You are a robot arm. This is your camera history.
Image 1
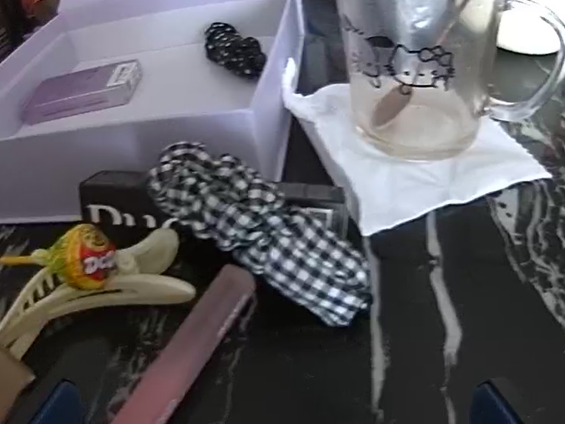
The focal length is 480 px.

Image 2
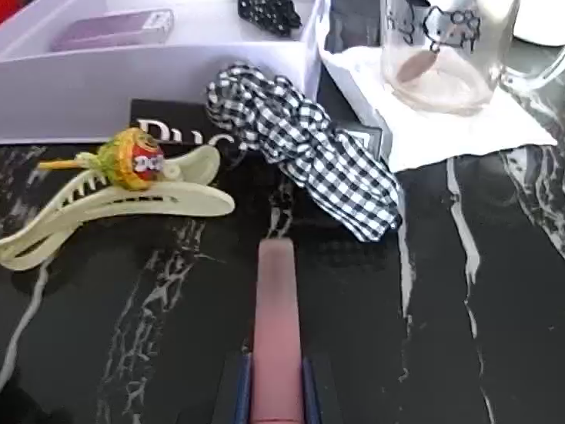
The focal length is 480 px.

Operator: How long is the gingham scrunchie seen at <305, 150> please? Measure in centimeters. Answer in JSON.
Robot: {"result_cm": 9}
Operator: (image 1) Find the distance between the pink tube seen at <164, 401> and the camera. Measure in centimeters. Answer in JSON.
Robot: {"result_cm": 16}
